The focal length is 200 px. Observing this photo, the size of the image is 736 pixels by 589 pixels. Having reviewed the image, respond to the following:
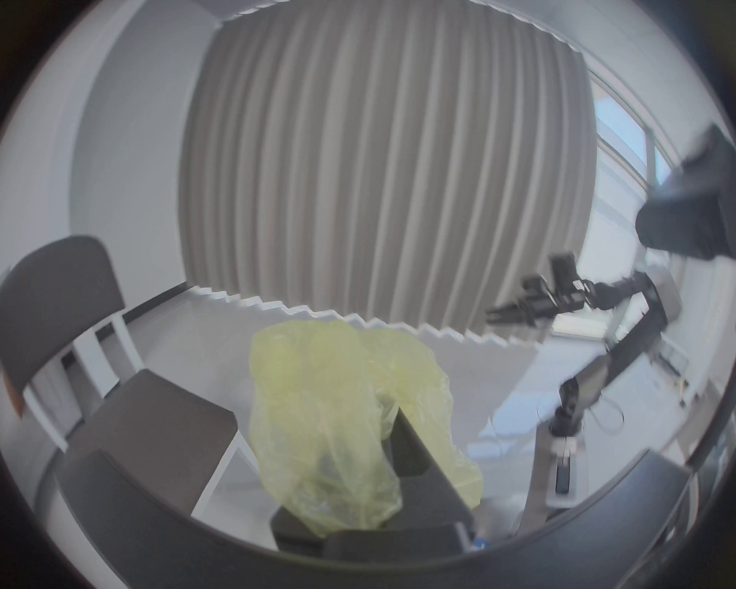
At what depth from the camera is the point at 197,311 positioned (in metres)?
1.239

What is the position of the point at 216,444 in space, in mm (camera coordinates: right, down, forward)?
(-275, 270, 252)

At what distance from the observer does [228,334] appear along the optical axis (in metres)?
1.150

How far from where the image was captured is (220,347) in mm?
1013

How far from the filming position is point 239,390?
80.8 cm

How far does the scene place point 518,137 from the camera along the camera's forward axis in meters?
0.802

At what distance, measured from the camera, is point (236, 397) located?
0.765 metres

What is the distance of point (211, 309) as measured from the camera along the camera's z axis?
1.329 m

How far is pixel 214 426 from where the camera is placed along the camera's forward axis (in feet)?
0.904

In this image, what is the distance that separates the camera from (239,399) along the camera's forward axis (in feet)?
2.511
